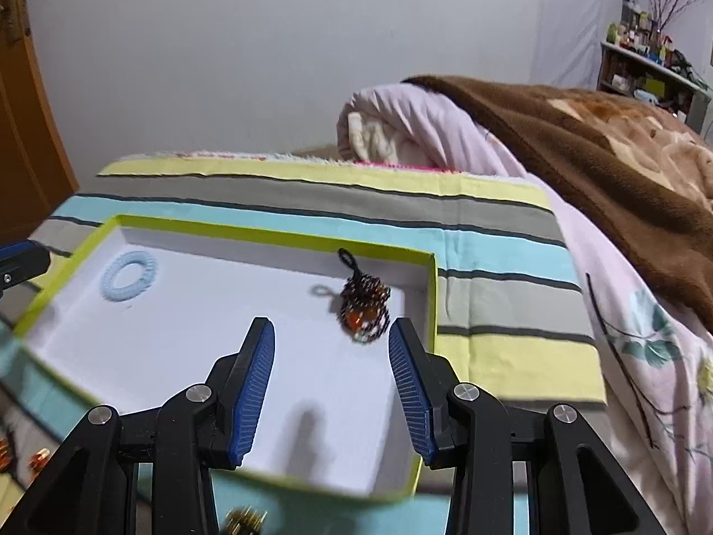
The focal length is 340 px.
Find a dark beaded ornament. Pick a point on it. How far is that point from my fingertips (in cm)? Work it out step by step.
Where the fingertips would meet: at (331, 337), depth ≈ 12.9 cm
Dark beaded ornament: at (363, 316), depth ≈ 20.5 cm
Forward = object depth - fingertip depth = 20.5 - 12.9 = 7.6 cm
Right of the fingertips ≈ 2.0 cm
Down from the fingertips ≈ 0.8 cm
Straight-line distance = √(forward² + right² + down²) = √(7.6² + 2.0² + 0.8²) = 7.9 cm
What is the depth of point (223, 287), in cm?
24.2
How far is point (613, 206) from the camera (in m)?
0.37
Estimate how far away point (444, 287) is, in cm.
23.1
